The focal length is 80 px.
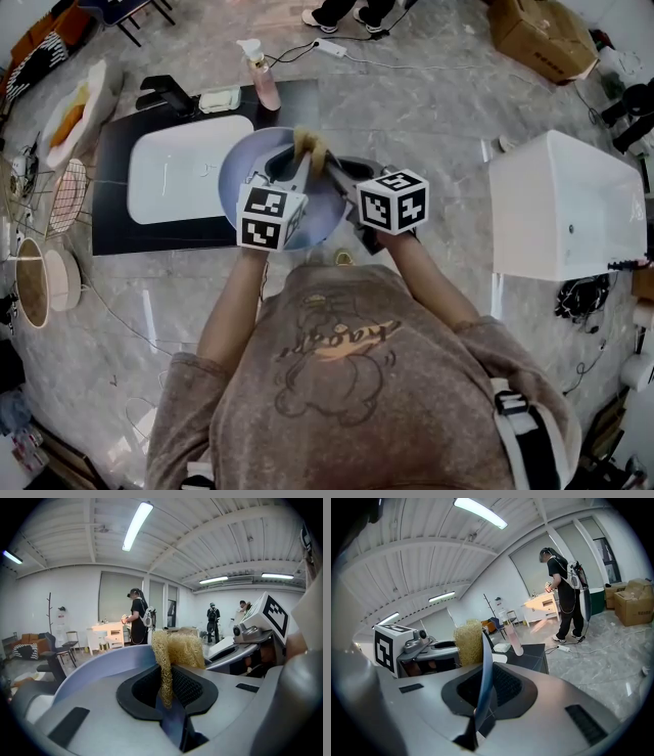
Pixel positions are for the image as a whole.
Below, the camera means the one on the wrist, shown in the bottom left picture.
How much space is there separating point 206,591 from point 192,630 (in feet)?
10.02

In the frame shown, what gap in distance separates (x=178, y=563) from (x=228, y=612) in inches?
126.32

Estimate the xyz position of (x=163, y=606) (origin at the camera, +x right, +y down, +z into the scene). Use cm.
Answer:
(-2.6, -94.8, 345.8)

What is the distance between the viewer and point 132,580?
253.4cm

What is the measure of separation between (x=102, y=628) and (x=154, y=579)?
2682 mm

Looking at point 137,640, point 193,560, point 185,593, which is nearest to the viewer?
point 137,640

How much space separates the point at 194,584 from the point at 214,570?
166.7 centimetres

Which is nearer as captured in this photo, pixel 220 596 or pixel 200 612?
pixel 220 596

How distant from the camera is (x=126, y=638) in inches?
101.27

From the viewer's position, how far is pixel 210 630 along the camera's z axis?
2.75 m

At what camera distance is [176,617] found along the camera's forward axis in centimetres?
403.9

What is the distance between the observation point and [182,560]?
203.3 centimetres

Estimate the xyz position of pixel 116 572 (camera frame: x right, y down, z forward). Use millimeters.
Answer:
(-1679, -1908, 2121)

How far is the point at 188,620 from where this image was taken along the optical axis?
173.70 inches

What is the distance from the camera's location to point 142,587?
9.179 ft

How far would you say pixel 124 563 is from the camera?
6.412 ft

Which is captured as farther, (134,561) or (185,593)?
(185,593)
